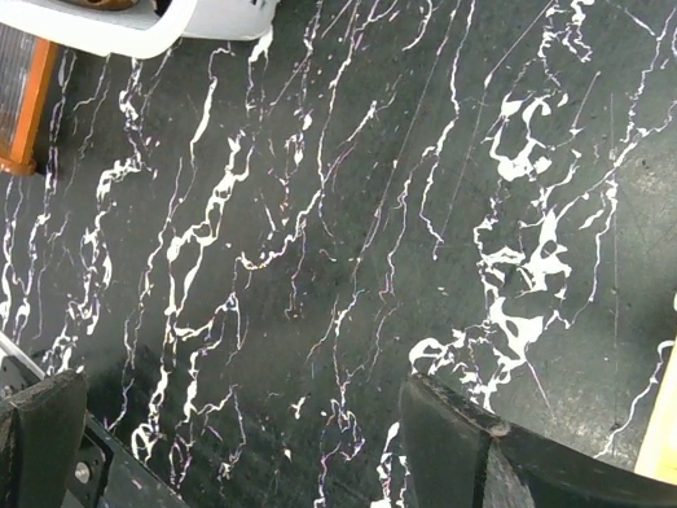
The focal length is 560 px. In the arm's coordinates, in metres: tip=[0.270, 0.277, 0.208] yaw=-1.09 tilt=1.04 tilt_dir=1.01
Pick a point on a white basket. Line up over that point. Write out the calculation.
White basket: pixel (132, 33)
Going straight down, the gripper lands at: (483, 339)
Gap right in the picture: about -0.149 m
Gap up in the picture: about 0.164 m
Picture right, in the arm's axes = (cos(yaw), sin(yaw)) = (cos(-1.09), sin(-1.09)) = (0.462, -0.887)
Picture up, in the arm's axes = (-sin(yaw), cos(yaw)) = (0.887, 0.462)
Move = gap right * picture right + gap up * picture up = -0.149 * (0.462, -0.887) + 0.164 * (0.887, 0.462) = (0.077, 0.208) m
Target = tip + move = (0.270, 0.277) + (0.077, 0.208) = (0.347, 0.485) m
Length of the move = sqrt(0.077^2 + 0.208^2) = 0.222 m
Already lined up (within 0.02 m)? 0.222 >= 0.02, so no
